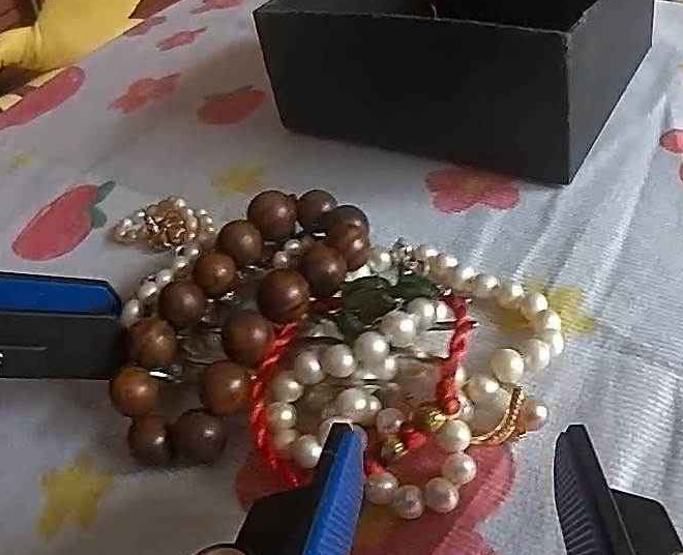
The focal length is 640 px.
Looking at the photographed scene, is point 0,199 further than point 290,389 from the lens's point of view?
Yes

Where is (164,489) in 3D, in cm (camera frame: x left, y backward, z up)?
(4.7, -15.3, -5.3)

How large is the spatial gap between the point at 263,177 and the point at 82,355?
113mm

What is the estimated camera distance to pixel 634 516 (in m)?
0.085

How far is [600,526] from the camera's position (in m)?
0.083

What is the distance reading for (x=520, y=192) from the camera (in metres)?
0.207

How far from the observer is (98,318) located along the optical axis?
160 mm

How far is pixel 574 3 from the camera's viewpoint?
0.263m

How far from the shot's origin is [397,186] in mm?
223

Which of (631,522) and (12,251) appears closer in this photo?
(631,522)

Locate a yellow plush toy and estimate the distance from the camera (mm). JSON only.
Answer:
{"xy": [68, 24], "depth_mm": 663}

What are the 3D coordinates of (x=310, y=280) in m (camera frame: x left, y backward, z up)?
(0.008, -0.161, -0.001)

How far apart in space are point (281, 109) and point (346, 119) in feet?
0.111

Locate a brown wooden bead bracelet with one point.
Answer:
(255, 303)

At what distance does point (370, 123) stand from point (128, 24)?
2.015 feet

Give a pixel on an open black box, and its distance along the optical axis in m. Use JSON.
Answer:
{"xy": [462, 65], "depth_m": 0.195}

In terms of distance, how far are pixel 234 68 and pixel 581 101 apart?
212mm

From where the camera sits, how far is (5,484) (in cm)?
16.5

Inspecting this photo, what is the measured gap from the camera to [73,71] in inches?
16.59

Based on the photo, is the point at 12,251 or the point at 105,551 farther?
the point at 12,251

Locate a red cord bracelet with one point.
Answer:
(259, 405)
